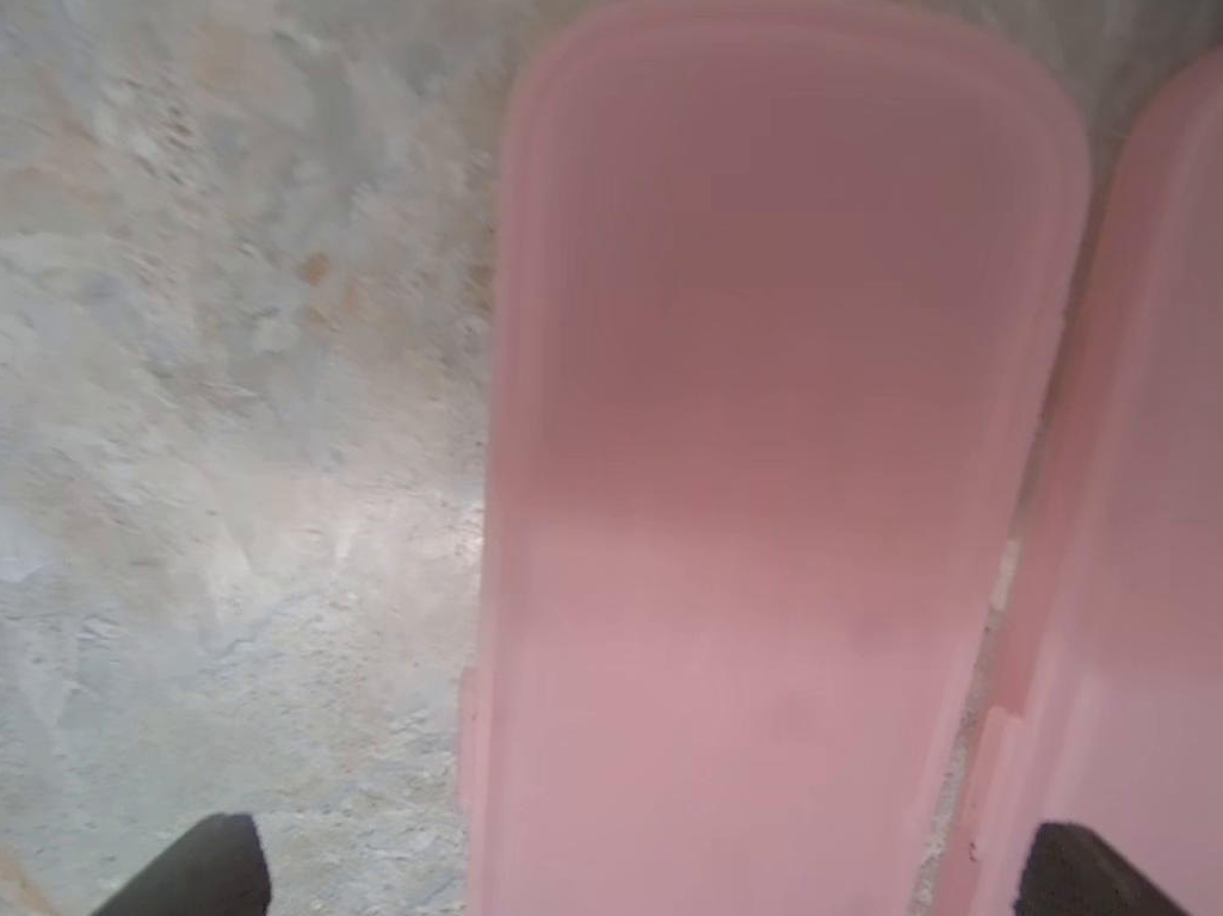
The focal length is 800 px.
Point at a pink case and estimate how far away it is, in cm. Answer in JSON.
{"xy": [796, 184], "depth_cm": 11.6}
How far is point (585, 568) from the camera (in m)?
0.135
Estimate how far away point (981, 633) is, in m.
0.132
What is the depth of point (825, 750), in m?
0.141
